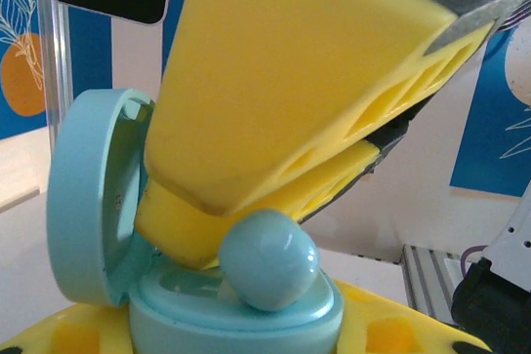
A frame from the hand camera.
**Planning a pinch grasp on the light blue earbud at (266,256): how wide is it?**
1.6 centimetres

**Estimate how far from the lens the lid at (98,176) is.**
6.0 centimetres

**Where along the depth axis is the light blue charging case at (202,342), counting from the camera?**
6.1 centimetres

